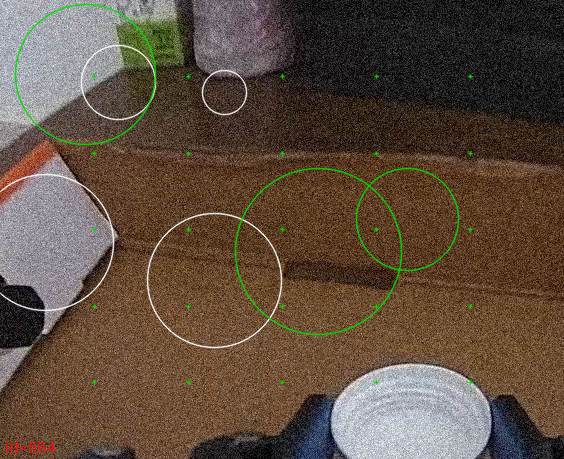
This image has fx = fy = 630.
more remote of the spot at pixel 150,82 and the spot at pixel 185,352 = spot at pixel 150,82
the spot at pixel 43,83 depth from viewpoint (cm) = 88.7
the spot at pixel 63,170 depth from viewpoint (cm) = 33.7
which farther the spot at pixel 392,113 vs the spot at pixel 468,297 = spot at pixel 392,113
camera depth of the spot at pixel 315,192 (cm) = 29.6
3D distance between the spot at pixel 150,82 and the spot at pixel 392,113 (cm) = 25.3
